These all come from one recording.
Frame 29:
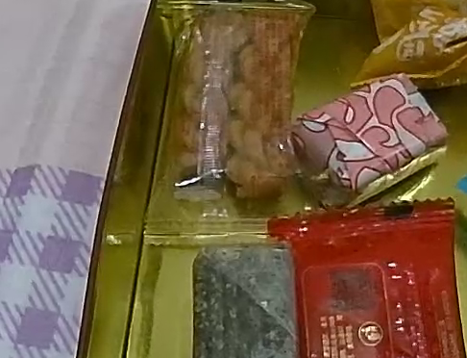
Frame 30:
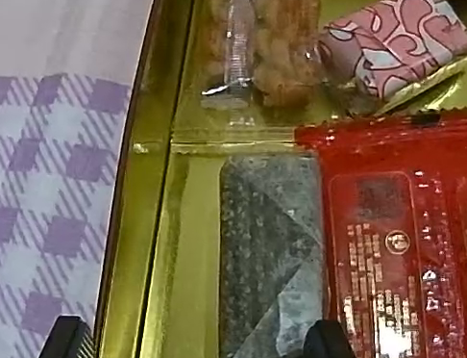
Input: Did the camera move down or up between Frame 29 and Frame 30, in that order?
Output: Down
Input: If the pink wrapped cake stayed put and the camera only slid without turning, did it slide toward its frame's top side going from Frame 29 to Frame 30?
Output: No
